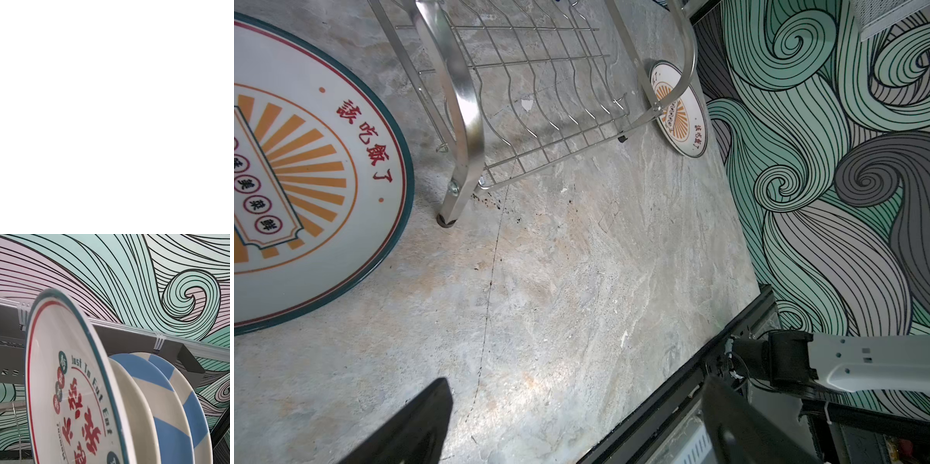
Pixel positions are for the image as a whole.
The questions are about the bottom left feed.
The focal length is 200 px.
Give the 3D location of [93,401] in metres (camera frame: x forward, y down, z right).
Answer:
(0.130, 0.032, -0.013)

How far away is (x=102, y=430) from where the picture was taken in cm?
12.4

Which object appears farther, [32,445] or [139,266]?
[139,266]

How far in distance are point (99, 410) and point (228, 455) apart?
75.9 cm

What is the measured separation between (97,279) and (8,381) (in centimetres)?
23.8

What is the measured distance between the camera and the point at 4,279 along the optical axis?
39.8 centimetres

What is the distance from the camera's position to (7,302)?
0.395 metres

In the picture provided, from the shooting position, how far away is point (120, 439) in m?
0.076

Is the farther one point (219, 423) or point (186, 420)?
point (219, 423)

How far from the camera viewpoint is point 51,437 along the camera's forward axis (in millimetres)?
180

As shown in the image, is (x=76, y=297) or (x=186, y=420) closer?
(x=186, y=420)

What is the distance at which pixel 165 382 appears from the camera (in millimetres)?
176

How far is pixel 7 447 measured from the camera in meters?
0.576

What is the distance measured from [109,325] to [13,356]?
20.4 cm

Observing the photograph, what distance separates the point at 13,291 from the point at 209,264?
394 millimetres

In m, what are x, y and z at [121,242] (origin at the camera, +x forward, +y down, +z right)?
(0.398, -0.180, 0.015)

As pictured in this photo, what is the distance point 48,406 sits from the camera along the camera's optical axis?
0.590 feet
